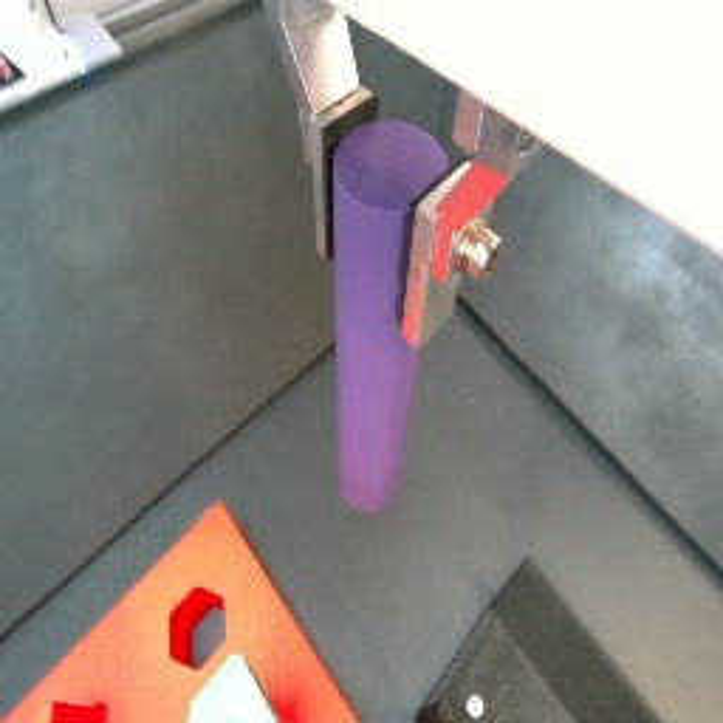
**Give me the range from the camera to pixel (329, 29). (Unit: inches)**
5.2 inches

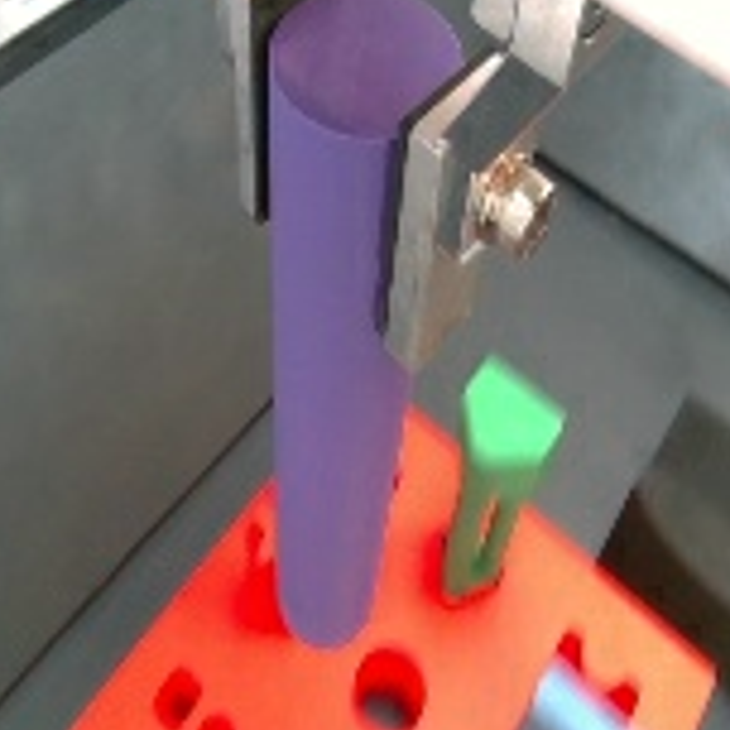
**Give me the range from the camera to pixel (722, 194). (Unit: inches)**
23.1 inches

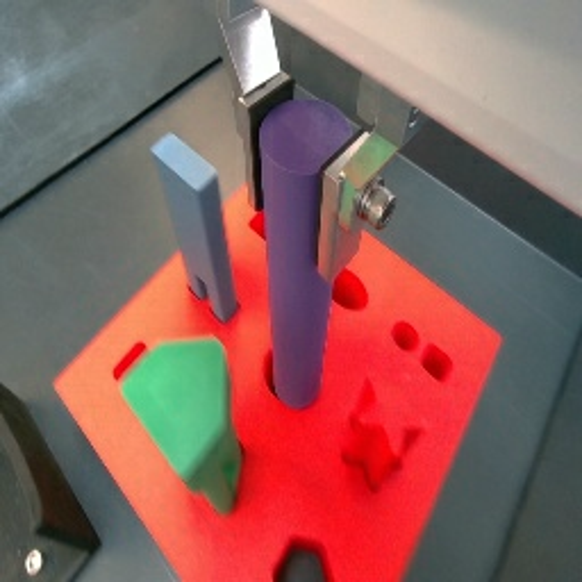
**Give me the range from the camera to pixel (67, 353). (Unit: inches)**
12.2 inches

